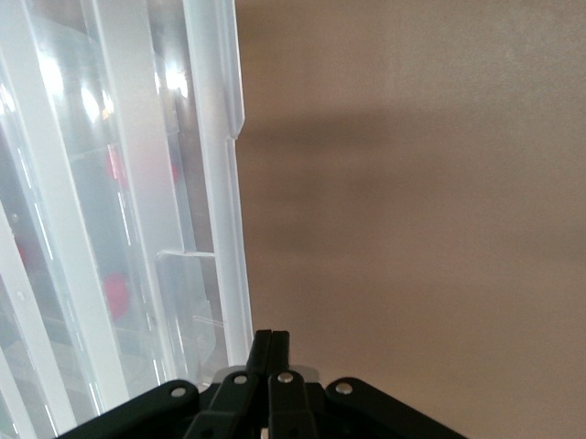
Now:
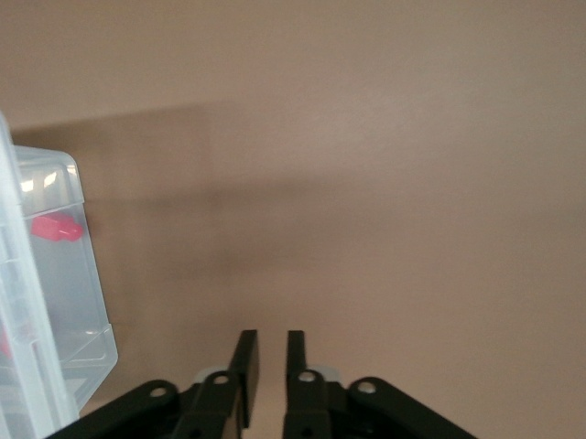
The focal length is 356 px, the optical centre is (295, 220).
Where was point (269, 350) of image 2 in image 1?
[430, 382]
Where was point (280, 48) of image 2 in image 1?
out of view
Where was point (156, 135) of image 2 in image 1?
[293, 28]
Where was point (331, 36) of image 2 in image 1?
out of view
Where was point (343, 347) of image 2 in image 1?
[563, 407]
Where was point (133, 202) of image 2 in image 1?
[248, 140]
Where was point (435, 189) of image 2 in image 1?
out of view
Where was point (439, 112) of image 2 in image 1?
out of view
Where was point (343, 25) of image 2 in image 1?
out of view
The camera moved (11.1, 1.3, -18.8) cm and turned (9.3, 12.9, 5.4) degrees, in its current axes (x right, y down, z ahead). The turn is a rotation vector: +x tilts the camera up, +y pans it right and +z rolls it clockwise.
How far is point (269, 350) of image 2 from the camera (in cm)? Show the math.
In image 1: (430, 382)
Lens distortion: small
Corrected for the turn = (430, 382) rotated by (-9.3, -12.9, -5.4) degrees = (369, 434)
Disparity in x = 369 - 269 = 100 px
Pixels from centre = 369 - 295 = 74 px
Depth = (focal length * move right - pixels from centre * move ahead) / disparity = (356 * 11.1 - 74 * (-18.8)) / 100 = (3951.6 - (-1391.2)) / 100 = 5342.8 / 100 = 53.4 cm
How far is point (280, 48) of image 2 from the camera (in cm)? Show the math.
In image 1: out of view, so can't triangulate
Depth by eye: about 44.7 cm
